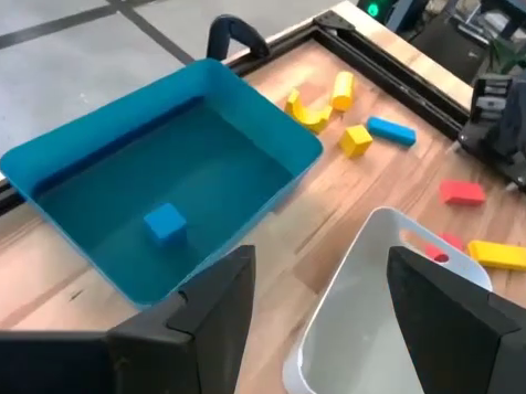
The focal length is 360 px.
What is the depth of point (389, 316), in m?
0.383
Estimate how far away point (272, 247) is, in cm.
39.2
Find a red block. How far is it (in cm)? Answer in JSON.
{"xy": [461, 192], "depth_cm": 50.9}
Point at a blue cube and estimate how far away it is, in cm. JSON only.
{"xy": [166, 222], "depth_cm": 33.7}
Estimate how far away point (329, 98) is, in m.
0.556
